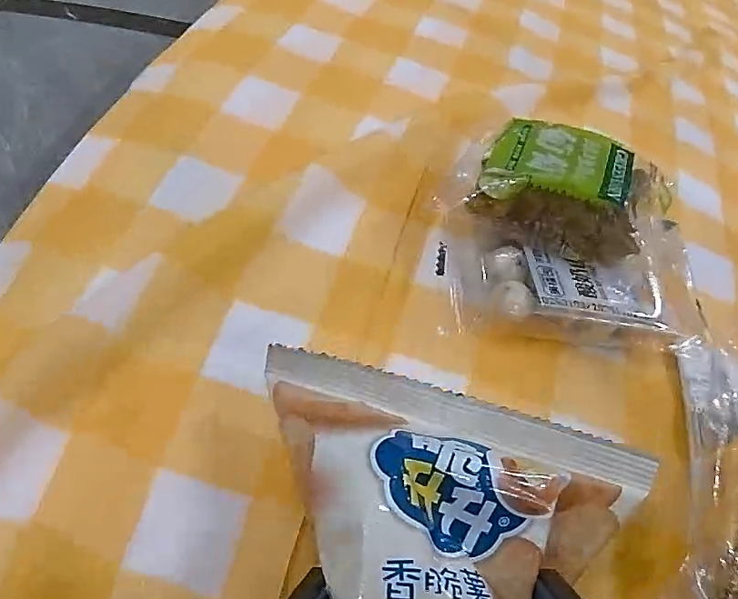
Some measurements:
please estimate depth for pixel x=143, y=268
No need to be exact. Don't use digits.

Eight inches.

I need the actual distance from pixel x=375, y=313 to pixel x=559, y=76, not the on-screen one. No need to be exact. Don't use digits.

Nine inches.

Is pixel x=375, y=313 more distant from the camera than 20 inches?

No.

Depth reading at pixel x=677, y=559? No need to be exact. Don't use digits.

Seven inches.

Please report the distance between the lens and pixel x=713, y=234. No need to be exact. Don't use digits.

Twelve inches.

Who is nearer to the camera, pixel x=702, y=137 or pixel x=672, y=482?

Pixel x=672, y=482.

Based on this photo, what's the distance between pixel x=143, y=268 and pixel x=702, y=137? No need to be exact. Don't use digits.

Thirteen inches.

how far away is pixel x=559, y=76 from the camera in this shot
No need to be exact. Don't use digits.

Fourteen inches.

